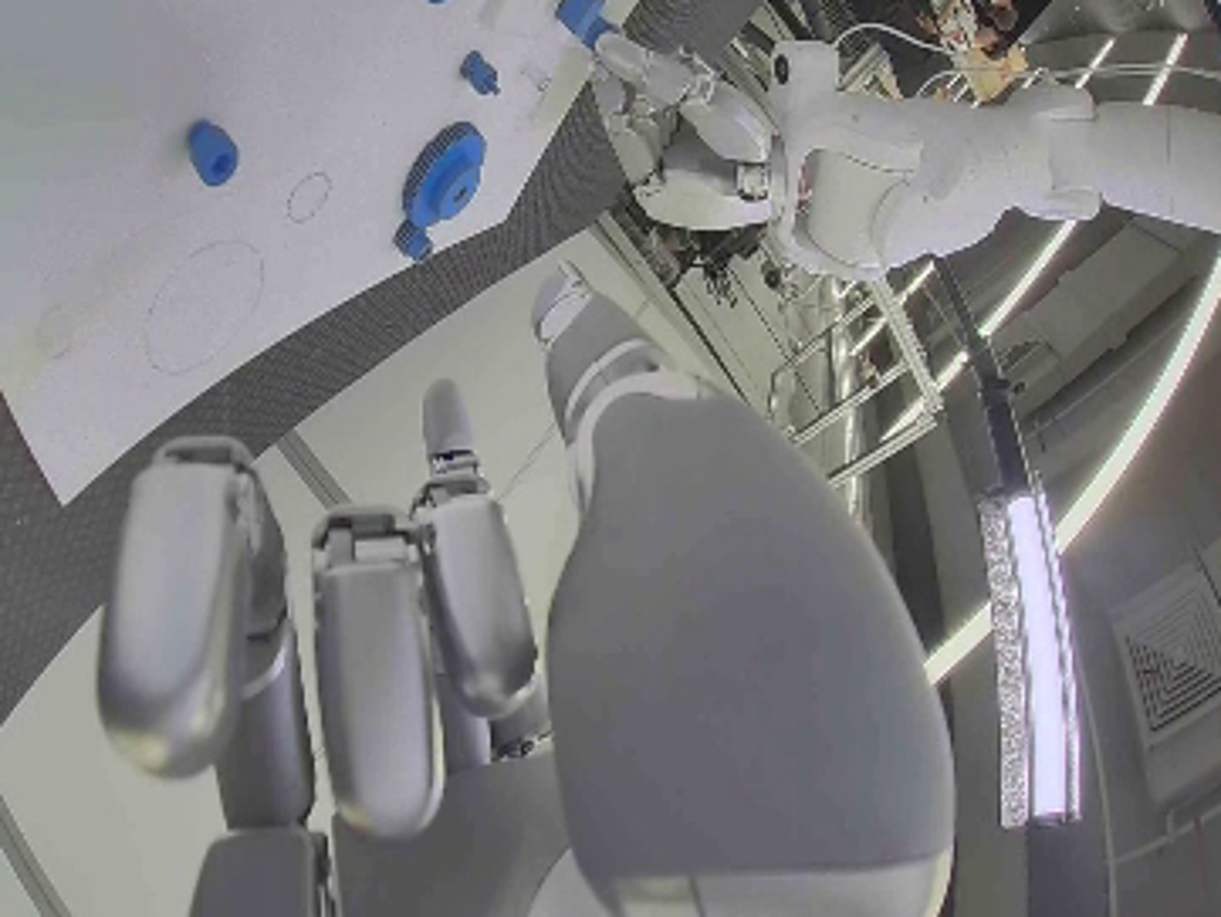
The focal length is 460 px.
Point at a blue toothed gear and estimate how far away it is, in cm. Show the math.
Position in the image: (444, 181)
Endpoints: (396, 242), (477, 134)
Apparent size = √((477 − 396)² + (242 − 134)²) = 135 px
Actual size ≈ 7.8 cm
Distance from the camera = focal length × actual size ÷ apparent size = 460 × 7.8 ÷ 135 = 26.6 cm
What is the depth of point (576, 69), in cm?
29.4
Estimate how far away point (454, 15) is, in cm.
16.6
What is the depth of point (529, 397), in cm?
130.9
